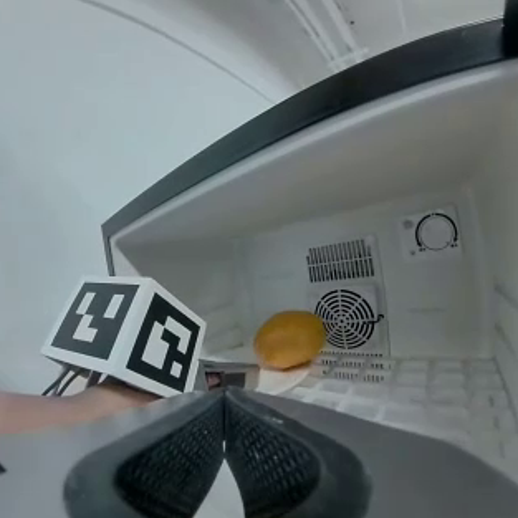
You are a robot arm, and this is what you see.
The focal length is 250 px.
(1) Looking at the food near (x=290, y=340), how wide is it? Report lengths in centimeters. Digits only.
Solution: 8.1
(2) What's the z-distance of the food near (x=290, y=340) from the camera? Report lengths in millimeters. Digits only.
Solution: 256
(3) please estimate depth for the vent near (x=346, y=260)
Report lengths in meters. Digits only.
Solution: 0.292
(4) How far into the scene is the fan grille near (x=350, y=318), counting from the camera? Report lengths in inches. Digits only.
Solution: 11.1
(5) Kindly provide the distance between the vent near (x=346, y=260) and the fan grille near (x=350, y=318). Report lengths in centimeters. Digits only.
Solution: 7.1
